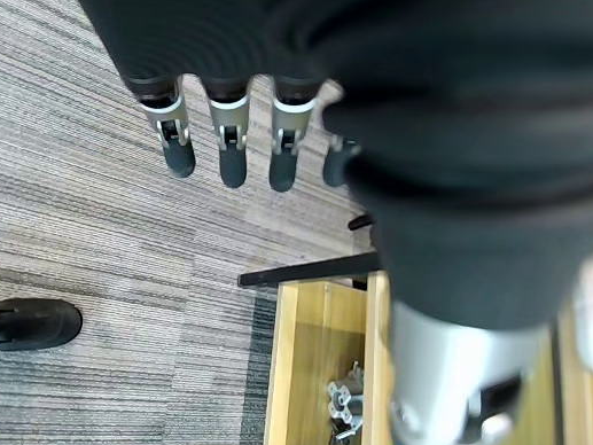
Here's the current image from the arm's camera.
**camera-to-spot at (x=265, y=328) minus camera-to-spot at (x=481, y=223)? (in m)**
0.589 m

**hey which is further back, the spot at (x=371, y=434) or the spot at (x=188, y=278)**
The spot at (x=188, y=278)

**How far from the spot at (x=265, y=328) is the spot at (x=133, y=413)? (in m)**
0.242 m

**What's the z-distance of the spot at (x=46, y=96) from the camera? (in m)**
0.518 m

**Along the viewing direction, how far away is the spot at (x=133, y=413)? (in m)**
0.496 m

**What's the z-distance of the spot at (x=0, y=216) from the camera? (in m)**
0.459 m

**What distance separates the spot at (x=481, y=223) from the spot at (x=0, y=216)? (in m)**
0.582 m

